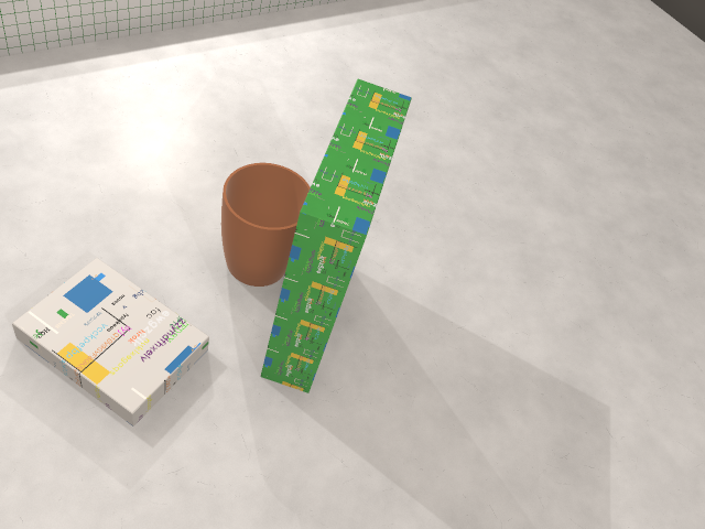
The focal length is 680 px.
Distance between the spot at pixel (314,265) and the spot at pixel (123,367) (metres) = 0.213
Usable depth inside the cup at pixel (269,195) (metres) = 0.101
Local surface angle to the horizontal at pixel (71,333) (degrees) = 0
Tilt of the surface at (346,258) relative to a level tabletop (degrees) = 90
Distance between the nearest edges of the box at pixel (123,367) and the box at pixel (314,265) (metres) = 0.056
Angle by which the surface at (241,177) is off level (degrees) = 89
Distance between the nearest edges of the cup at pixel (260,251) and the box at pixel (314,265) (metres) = 0.005
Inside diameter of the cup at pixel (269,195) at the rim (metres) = 0.082
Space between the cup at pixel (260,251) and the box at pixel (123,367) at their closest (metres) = 0.078
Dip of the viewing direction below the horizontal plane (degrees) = 50
